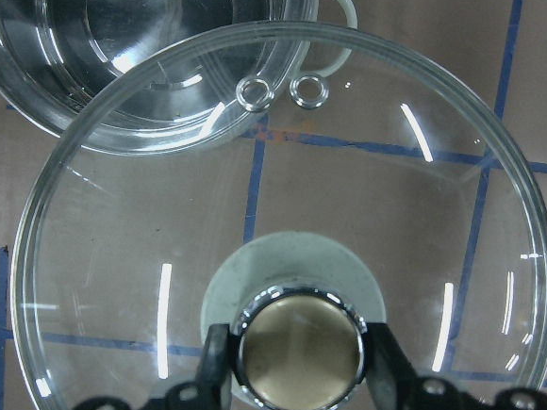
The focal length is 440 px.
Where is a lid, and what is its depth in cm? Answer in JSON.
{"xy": [367, 189], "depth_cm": 44.5}
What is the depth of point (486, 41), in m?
0.431
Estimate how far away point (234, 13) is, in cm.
38.2
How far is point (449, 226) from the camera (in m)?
0.453
